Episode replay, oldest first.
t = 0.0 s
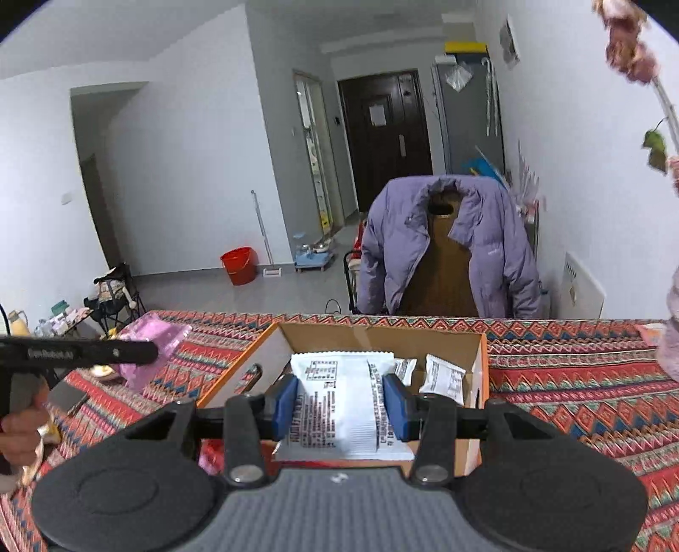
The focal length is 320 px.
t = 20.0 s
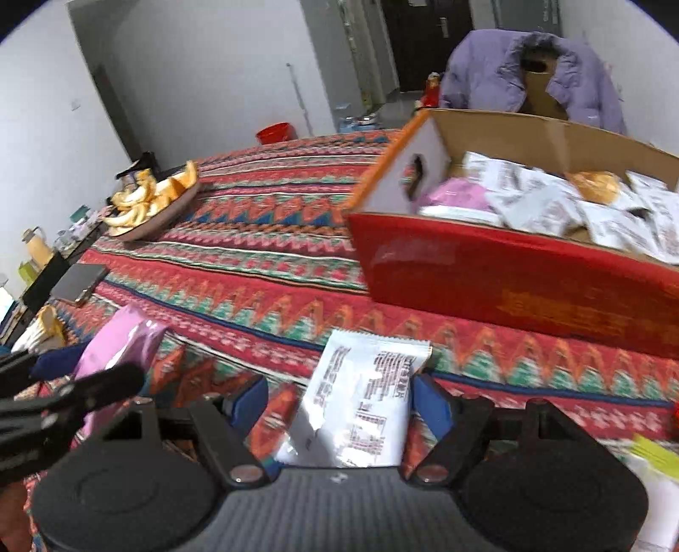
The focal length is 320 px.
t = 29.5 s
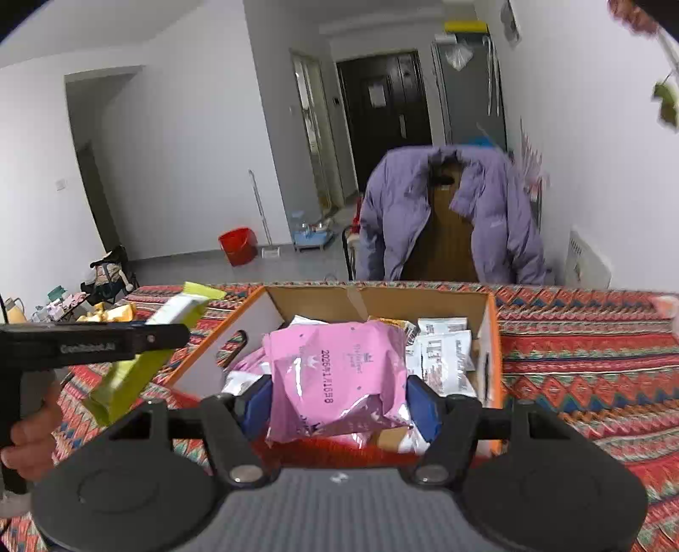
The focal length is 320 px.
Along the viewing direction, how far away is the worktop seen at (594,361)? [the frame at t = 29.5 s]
11.8 inches
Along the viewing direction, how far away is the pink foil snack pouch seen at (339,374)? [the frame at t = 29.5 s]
5.3 inches
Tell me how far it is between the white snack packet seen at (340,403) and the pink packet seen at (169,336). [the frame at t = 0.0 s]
7.0 inches
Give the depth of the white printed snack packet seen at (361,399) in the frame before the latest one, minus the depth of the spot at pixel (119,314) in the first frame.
-76.1 inches
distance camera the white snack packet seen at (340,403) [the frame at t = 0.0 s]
4.9 inches
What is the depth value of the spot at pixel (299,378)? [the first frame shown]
5.3 inches
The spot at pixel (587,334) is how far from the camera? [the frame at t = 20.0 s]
5.7 inches
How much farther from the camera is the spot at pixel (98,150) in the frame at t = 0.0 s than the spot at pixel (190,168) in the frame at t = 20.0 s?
98.0 inches
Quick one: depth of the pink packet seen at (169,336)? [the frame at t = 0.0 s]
9.2 inches
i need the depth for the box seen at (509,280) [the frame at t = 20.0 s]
5.7 inches
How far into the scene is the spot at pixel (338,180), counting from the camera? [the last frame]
155.8 inches
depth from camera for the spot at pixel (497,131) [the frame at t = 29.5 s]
85.8 inches
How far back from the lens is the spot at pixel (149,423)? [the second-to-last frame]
2.8 inches
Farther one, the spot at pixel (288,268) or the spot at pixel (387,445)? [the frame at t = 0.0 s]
the spot at pixel (288,268)
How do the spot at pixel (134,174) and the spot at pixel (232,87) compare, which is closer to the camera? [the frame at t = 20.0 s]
the spot at pixel (134,174)
